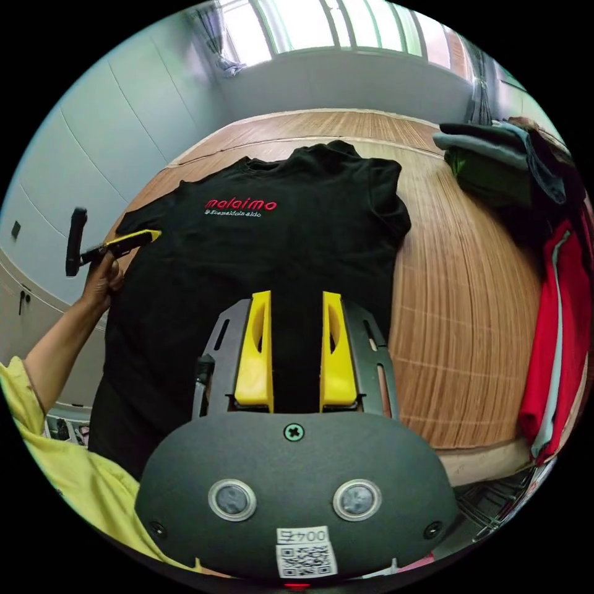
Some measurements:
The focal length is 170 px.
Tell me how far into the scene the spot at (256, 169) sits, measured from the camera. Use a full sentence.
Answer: The spot at (256, 169) lies at roughly 17.5 in from the camera.
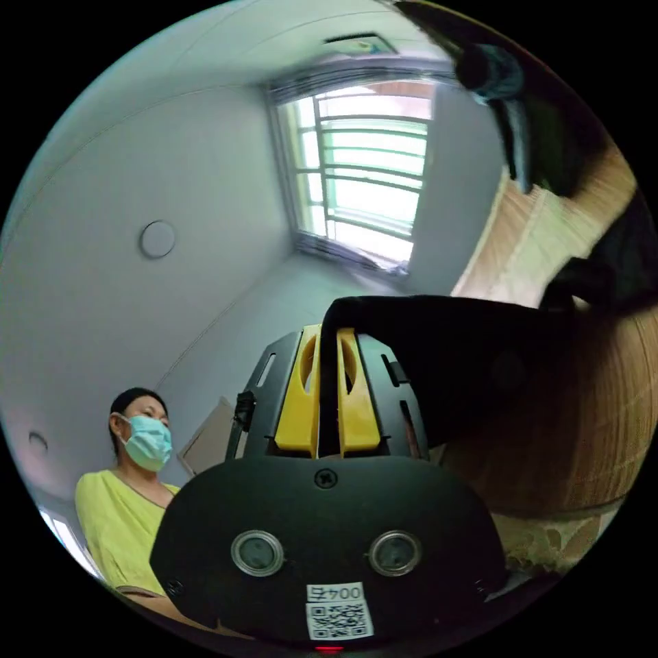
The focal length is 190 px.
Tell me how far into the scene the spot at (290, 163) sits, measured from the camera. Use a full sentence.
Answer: The spot at (290, 163) lies at roughly 87.8 in from the camera.
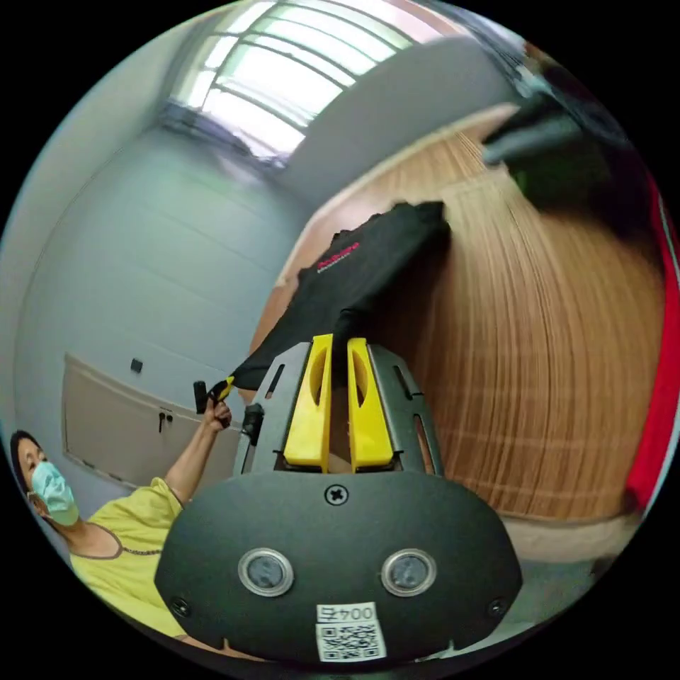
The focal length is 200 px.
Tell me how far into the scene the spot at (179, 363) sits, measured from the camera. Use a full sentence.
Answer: The spot at (179, 363) lies at roughly 59.4 in from the camera.
